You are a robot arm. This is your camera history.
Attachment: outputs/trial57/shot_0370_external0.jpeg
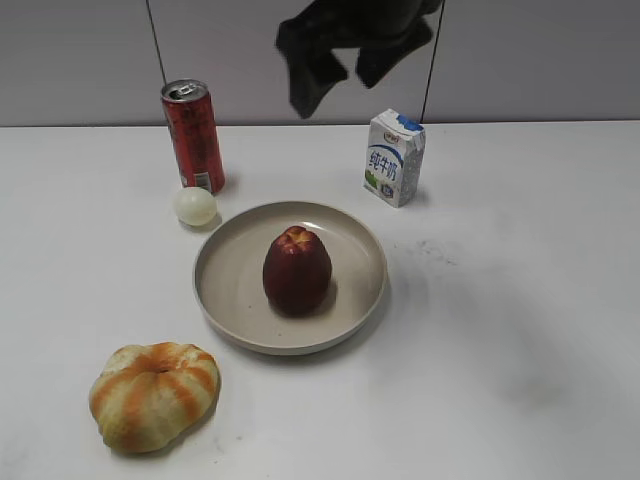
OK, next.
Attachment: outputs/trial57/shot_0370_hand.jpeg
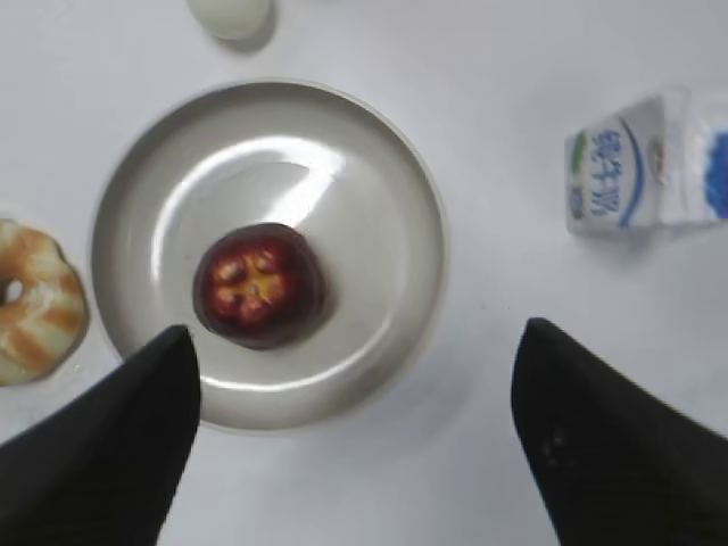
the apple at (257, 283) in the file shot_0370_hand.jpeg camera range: 0.279 metres
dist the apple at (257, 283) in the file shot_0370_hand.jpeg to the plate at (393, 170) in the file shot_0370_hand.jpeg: 0.106 metres
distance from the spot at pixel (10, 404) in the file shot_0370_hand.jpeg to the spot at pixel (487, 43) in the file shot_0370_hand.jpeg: 0.363 metres
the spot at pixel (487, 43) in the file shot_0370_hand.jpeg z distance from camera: 0.333 metres
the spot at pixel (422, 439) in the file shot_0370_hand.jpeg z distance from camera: 0.334 metres
